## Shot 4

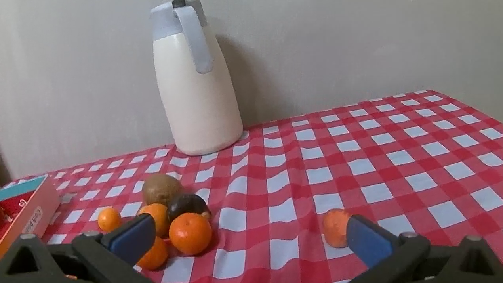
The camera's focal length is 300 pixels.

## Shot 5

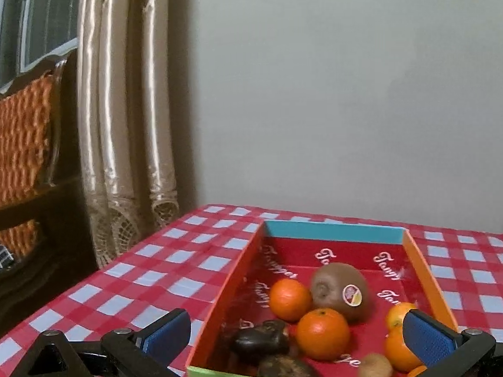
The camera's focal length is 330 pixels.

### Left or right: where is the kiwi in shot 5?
Right

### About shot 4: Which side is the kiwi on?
Left

